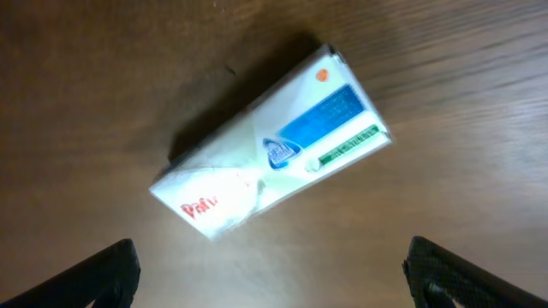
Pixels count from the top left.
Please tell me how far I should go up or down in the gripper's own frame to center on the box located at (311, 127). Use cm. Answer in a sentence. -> For the arm to point straight at the box, its up/down shift in the gripper's own frame is 3.0 centimeters up.
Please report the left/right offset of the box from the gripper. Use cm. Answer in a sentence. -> Measured left/right from the fingertips, the box sits 1.6 centimeters to the right.
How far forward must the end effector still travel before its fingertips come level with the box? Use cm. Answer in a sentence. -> Depth-wise, along the approach, the box lies in front of the fingers by 4.3 centimeters.
